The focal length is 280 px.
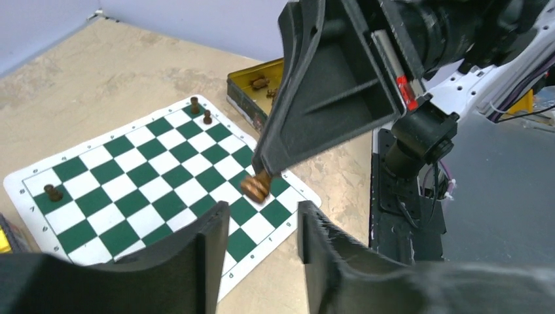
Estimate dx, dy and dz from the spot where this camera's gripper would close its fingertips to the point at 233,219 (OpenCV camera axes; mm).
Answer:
(-63, 63, 265)

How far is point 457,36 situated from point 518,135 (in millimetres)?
631

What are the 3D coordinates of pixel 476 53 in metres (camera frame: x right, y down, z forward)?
(0.161, -0.088, 0.231)

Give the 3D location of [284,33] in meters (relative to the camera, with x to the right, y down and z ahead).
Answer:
(0.002, -0.088, 0.196)

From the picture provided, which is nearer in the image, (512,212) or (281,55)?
(512,212)

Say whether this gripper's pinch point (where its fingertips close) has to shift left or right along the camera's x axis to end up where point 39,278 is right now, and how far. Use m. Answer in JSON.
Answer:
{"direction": "left", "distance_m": 0.023}

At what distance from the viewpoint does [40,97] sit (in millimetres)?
501

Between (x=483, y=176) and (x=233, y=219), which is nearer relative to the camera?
(x=233, y=219)

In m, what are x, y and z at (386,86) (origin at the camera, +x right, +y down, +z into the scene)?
(0.058, -0.041, 0.156)

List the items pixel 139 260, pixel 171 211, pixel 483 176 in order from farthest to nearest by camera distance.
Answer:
pixel 483 176 → pixel 171 211 → pixel 139 260

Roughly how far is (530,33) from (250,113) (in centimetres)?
39.9

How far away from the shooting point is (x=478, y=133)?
2.087 ft

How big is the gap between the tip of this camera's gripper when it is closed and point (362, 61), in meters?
0.097

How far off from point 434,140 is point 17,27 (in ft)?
2.580

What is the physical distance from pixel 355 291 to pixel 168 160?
1.490 ft

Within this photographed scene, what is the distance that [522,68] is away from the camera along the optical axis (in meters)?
0.610

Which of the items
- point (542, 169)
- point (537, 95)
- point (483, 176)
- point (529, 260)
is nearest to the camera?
point (529, 260)

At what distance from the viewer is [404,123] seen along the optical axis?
1.392 feet

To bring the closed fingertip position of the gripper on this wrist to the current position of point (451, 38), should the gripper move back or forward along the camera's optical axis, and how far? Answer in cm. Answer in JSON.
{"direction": "forward", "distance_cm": 4.8}

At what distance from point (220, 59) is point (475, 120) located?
625 millimetres

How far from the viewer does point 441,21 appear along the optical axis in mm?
189

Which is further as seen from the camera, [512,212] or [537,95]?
[537,95]

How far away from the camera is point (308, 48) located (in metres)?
0.151

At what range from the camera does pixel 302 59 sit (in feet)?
0.504

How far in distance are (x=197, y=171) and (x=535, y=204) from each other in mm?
621

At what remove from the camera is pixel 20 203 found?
375 mm

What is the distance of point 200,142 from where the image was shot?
0.493 metres
